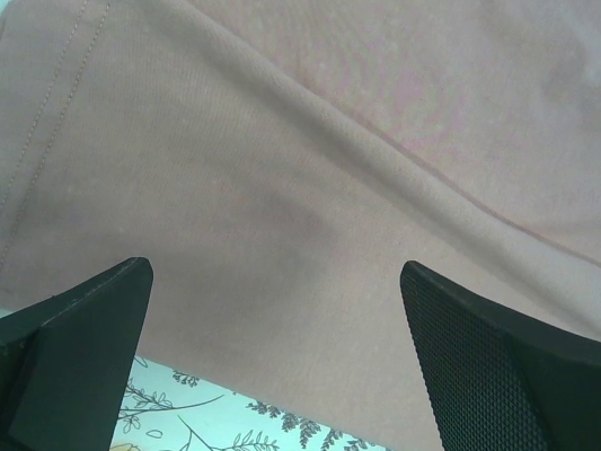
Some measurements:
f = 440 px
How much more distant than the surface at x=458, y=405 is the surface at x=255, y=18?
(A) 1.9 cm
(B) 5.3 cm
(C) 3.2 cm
(B)
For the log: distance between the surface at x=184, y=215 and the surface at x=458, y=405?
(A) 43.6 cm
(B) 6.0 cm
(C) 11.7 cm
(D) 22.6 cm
(C)
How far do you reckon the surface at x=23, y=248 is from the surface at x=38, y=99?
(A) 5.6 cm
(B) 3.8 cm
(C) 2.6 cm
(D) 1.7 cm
(A)
